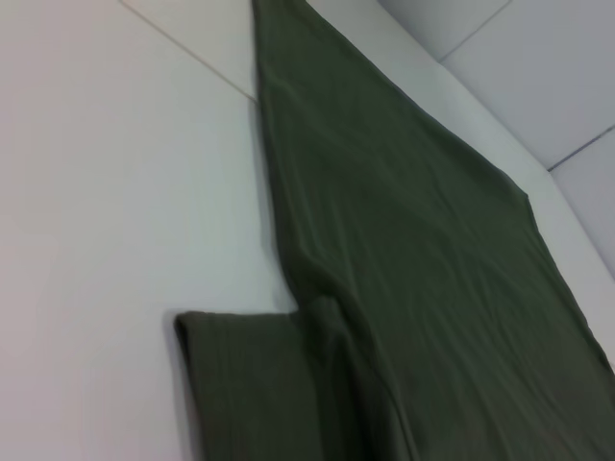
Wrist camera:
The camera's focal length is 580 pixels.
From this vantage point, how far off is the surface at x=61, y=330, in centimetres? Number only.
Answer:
19
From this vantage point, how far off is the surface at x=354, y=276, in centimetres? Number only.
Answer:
35
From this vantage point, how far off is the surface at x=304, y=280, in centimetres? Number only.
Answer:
30
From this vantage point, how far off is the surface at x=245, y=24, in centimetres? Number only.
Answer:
47
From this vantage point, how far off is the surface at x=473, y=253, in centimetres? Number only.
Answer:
54
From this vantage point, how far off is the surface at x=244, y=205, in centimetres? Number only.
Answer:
31
